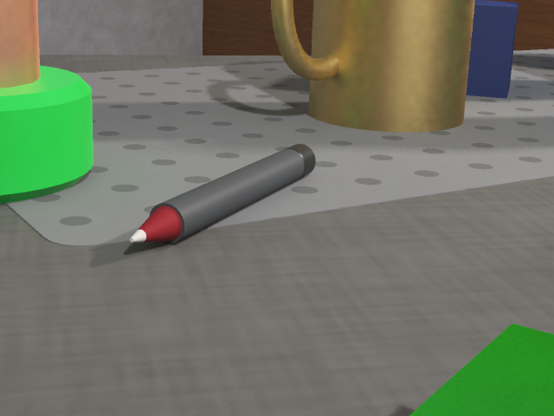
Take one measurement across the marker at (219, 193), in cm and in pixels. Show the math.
Physical span ≈ 1.2 cm
Opposite edges: (213, 180), (230, 213)
Span in the image = √((230 - 213)² + (213 - 180)²) = 37 px
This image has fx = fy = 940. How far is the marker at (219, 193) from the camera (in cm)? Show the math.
Distance from the camera = focal length · physical span / span in the image = 940 · 1.2 / 37 = 30.5 cm
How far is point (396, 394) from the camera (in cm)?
18.9
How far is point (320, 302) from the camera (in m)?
0.234
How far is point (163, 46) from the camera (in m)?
4.095
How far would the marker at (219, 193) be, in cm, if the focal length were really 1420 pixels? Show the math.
Distance from the camera = focal length · physical span / span in the image = 1420 · 1.2 / 37 = 46.1 cm
